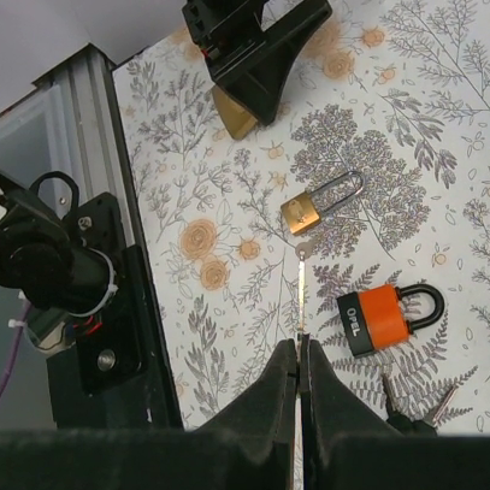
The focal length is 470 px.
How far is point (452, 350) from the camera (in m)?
0.328
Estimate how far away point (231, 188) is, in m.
0.435
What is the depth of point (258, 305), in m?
0.393
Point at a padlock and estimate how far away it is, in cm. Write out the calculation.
Position in the image: (375, 325)
Edge pixels: (345, 328), (443, 299)
Span in the image = √((443 - 345)² + (328 - 299)²) = 102 px
Real span ≈ 7.2 cm
Depth = focal length × real span / span in the image = 470 × 7.2 / 102 = 33.2 cm
